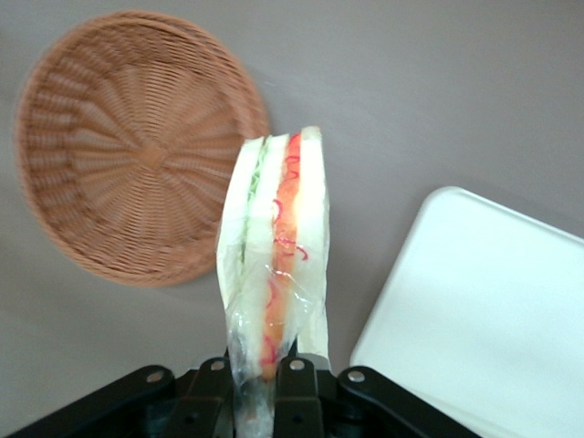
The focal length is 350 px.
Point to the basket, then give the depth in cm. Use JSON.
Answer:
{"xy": [137, 145], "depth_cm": 42.4}

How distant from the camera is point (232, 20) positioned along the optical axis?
1.344 feet

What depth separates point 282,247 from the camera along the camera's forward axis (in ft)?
0.468

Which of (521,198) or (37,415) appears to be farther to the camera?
(37,415)

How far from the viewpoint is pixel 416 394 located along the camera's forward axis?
443mm

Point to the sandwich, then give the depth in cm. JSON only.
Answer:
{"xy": [276, 265], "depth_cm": 13.9}

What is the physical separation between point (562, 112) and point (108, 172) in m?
0.532

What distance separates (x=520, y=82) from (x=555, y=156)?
0.302 ft

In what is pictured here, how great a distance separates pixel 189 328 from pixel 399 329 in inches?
10.54

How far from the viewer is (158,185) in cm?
42.7

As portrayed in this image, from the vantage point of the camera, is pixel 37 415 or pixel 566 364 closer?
pixel 566 364

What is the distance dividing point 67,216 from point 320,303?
1.316ft

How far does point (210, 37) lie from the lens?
14.05 inches

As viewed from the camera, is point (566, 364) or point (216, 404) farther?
point (566, 364)

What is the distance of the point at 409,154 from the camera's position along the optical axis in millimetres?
411

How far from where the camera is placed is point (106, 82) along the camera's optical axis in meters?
0.418

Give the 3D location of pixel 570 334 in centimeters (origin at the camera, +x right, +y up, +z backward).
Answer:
(32.7, -13.1, -41.7)

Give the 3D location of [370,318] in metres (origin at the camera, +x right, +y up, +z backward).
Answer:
(0.093, -0.117, -0.438)

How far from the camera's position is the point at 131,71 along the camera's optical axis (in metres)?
0.413
